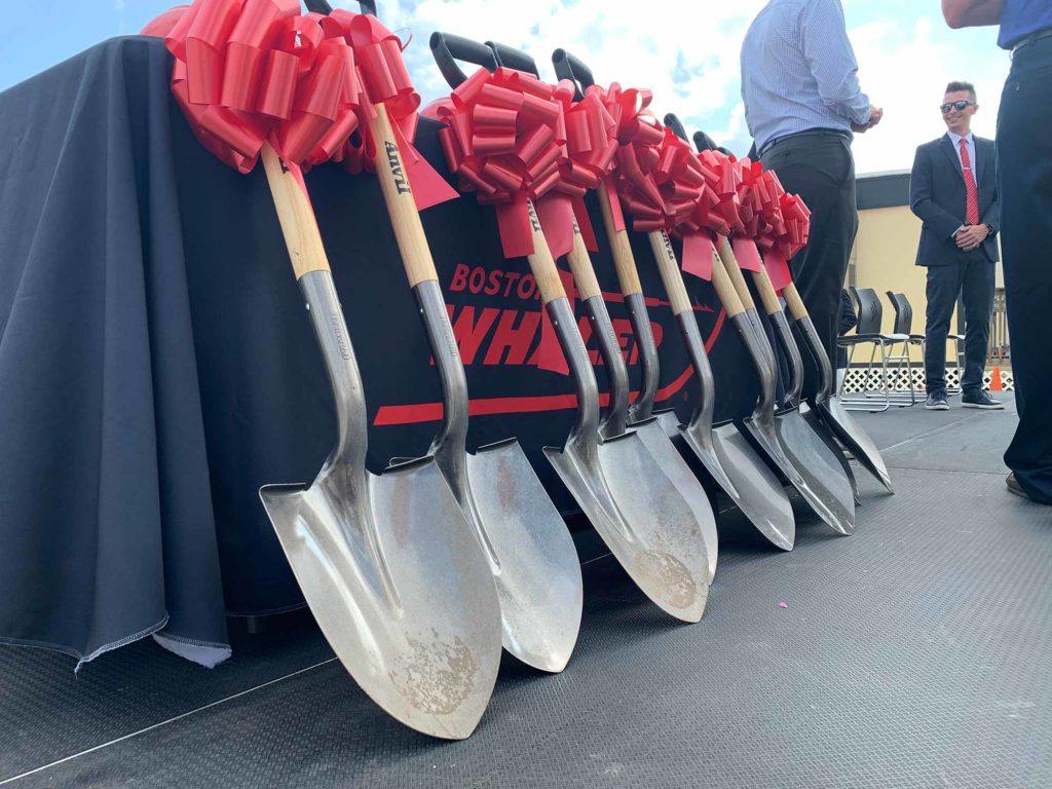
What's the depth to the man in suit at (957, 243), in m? approximately 4.04 m
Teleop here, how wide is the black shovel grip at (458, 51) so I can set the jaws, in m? approximately 0.12 m
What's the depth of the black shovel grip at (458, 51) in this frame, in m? approximately 1.61 m
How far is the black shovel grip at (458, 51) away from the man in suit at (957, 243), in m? approximately 3.22 m
